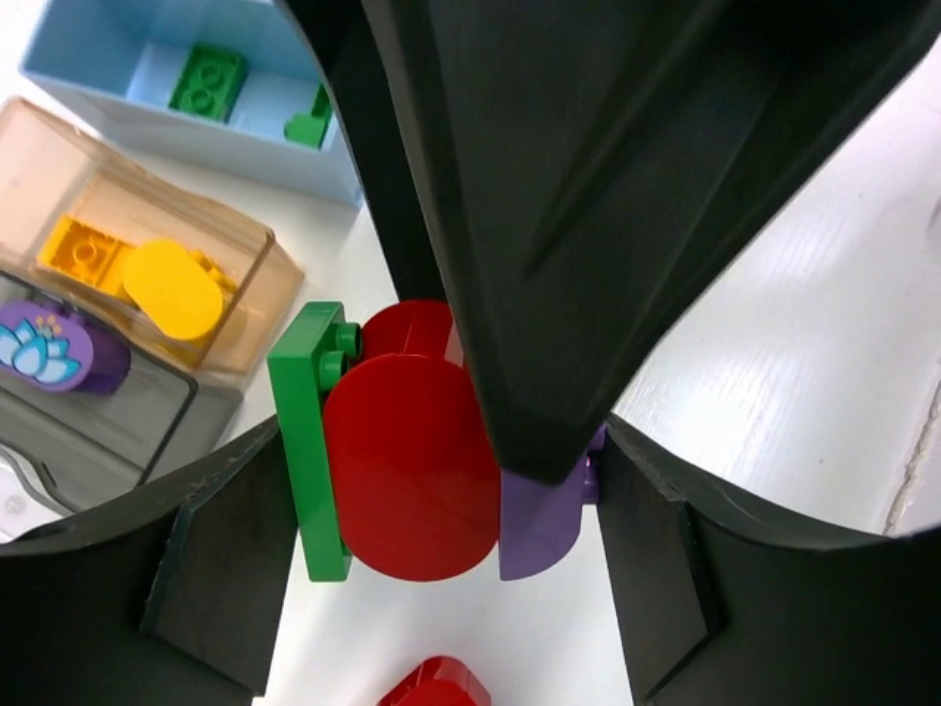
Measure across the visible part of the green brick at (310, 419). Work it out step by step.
Actual span ≈ 5.9 cm
Endpoints: (304, 550), (317, 303)
Apparent span = √((317 - 304)² + (550 - 303)²) = 247 px
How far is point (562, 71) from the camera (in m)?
0.065
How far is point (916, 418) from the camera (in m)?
0.327
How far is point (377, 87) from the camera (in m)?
0.135
